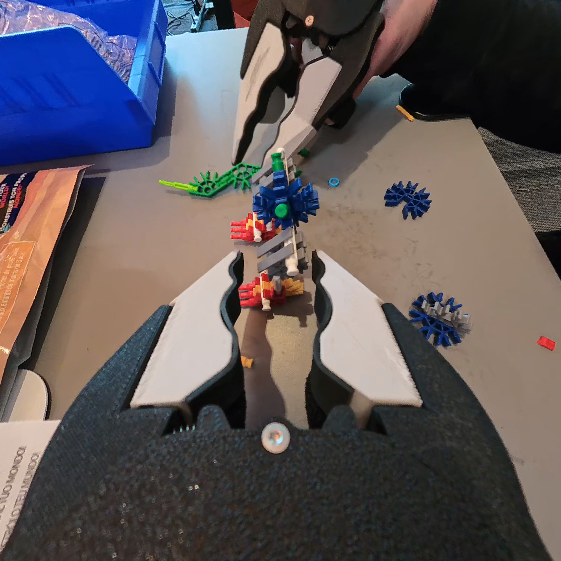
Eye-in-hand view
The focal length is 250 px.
Q1. what is distance of the point at (x=300, y=377) to the camera
[A] 24.9 cm
[B] 53.3 cm
[C] 36.4 cm
[D] 17.0 cm
A1. D

Q2. Check whether the point at (x=210, y=272) lies at a greater depth than the point at (x=116, y=312).
[A] No
[B] Yes
A2. A

Q3. What's the depth of the point at (x=516, y=260) in this frame?
[A] 28.1 cm
[B] 19.4 cm
A3. B

